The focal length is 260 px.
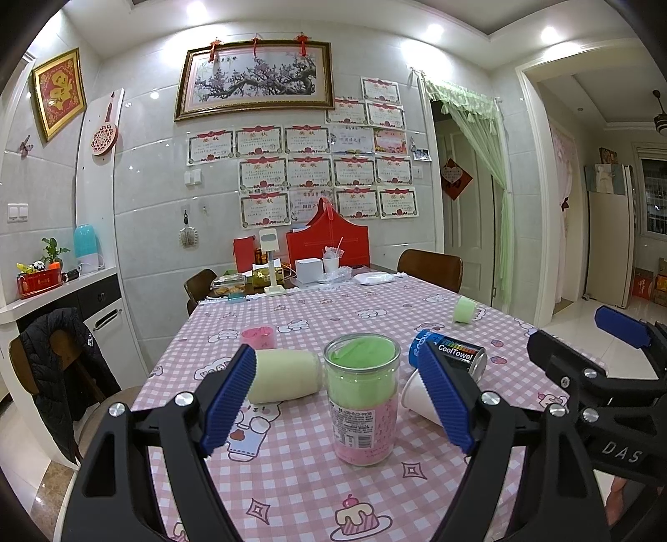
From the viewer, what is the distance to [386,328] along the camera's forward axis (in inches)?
22.67

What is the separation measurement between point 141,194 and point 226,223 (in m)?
0.59

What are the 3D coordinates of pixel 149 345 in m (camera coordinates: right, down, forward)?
(-1.178, 0.422, 1.277)

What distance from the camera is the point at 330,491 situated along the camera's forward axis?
189mm

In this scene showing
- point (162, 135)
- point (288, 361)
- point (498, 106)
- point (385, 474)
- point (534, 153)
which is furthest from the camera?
point (498, 106)

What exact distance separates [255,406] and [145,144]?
5.203ft

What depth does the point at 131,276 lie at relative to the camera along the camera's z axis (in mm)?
1182

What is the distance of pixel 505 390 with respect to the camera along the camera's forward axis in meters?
0.30

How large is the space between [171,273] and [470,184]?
2.56 meters

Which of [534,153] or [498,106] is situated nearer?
[534,153]

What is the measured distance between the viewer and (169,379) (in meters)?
0.38

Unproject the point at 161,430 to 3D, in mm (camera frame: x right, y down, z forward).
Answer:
(-53, 46, 55)

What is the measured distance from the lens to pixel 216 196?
126.3 cm

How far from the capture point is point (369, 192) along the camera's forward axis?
1506 mm

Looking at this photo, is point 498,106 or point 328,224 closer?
point 328,224

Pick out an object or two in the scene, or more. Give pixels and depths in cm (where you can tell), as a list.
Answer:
- cream cup (286,375): 32.1 cm
- upright clear jar (361,400)
- pink cup (257,337): 41.3 cm

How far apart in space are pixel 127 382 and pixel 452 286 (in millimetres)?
1726

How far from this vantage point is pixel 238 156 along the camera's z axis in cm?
125.3
